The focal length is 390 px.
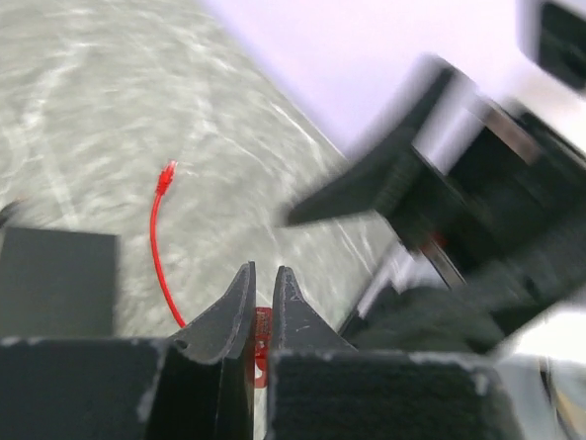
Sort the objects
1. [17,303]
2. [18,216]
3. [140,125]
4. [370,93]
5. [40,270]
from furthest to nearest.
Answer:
[370,93], [140,125], [18,216], [40,270], [17,303]

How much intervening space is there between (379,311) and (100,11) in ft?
1.933

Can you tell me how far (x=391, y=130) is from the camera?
8.48 inches

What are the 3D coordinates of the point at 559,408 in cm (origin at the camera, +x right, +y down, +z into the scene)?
(45.1, 31.9, 64.8)

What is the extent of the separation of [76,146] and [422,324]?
0.434 meters

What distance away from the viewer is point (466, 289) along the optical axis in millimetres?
167

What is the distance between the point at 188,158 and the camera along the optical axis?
20.29 inches

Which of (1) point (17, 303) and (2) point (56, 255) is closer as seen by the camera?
(1) point (17, 303)

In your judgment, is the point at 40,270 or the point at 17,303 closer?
the point at 17,303

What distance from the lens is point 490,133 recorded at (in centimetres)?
20.1

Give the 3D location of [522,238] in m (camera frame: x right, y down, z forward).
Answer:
(0.107, 0.009, 0.181)

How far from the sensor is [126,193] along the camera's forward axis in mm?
448

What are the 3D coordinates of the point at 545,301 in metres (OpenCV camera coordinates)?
(0.109, 0.035, 0.166)

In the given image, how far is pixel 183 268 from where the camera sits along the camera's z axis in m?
0.441

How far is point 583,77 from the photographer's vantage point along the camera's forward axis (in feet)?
0.558

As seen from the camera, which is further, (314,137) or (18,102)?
(314,137)

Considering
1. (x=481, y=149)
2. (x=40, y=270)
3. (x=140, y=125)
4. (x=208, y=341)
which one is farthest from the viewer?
(x=140, y=125)

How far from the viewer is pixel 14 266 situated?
33.5cm

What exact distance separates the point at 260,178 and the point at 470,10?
357 millimetres

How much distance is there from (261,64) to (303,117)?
0.400ft

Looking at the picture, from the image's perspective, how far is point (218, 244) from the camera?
1.571 feet

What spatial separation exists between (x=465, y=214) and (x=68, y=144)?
0.428 metres

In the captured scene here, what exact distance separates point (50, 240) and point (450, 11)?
557 mm
